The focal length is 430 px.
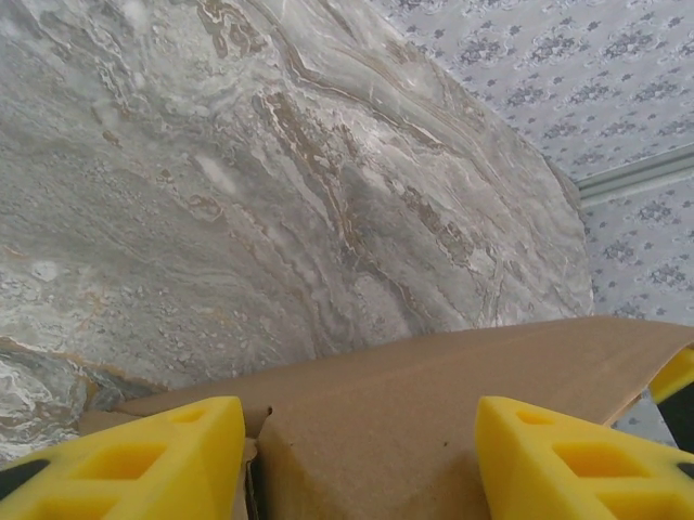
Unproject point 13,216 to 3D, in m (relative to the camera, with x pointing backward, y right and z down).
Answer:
(-0.202, -0.163, -0.021)

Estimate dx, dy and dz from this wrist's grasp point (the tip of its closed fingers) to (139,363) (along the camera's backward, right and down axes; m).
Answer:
(-0.134, -0.116, 0.020)

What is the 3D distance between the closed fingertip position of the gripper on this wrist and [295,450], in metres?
0.02

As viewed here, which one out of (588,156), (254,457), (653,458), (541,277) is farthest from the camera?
(588,156)

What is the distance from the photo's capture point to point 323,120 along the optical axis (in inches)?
14.19

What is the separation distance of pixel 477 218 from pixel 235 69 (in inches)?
12.45

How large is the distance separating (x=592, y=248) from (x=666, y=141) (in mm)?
213

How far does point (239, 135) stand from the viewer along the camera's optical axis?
299 mm

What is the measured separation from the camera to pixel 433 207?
44.4 centimetres

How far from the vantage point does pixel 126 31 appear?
259 millimetres

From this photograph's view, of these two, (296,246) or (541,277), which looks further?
(541,277)

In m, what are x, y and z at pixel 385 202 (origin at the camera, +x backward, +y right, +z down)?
(-0.395, 0.031, -0.054)

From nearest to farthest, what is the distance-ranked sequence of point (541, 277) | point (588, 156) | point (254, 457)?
point (254, 457)
point (541, 277)
point (588, 156)

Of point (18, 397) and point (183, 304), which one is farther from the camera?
point (183, 304)

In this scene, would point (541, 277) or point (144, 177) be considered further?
point (541, 277)

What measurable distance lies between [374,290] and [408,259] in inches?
2.26

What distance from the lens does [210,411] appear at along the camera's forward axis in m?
0.08

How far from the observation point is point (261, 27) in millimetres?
334

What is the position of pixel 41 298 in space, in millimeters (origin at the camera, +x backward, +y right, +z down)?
(-204, -150, 18)

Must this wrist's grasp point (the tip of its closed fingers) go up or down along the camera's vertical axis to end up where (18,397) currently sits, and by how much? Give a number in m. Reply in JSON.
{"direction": "down", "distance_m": 0.027}

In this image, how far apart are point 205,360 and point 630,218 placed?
31.24 inches

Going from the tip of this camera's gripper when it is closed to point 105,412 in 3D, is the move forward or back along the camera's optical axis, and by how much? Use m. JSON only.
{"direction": "forward", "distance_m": 0.116}

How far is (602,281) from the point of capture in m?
0.77

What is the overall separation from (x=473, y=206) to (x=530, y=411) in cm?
44.6

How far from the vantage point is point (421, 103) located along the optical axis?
47.1 cm

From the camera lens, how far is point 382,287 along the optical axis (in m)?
0.37

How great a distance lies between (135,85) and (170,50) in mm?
40
